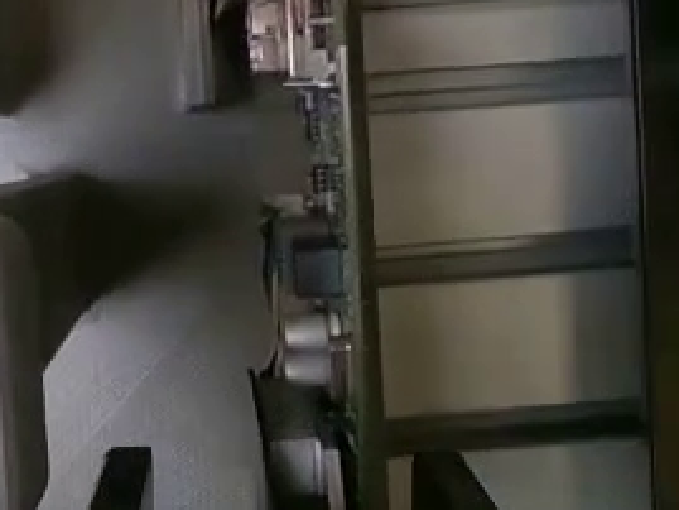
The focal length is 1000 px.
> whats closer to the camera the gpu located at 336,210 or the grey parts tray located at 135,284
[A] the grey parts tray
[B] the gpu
[B] the gpu
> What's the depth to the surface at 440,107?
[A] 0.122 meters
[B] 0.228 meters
[B] 0.228 meters
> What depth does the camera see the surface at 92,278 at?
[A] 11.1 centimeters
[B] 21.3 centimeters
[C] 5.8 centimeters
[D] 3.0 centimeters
[B] 21.3 centimeters
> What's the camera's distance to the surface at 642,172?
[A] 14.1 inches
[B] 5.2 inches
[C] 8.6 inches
[C] 8.6 inches
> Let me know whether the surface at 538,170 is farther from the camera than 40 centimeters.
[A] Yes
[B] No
[B] No
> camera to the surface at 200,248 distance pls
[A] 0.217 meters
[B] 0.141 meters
[A] 0.217 meters
